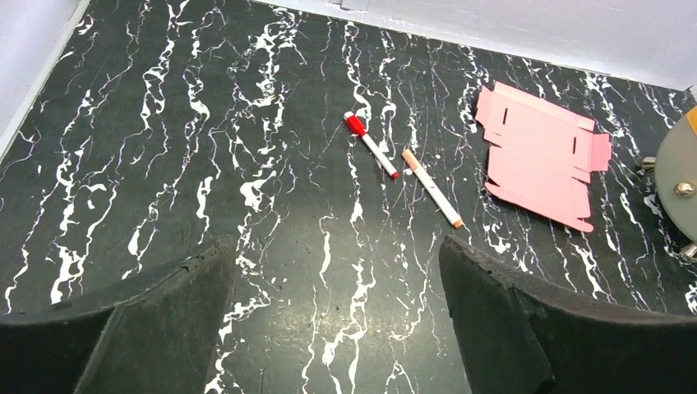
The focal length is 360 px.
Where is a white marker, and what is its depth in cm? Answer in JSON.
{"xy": [449, 211], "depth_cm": 45.0}
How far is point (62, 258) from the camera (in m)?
0.338
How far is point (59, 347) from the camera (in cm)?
5.6
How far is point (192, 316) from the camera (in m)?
0.105
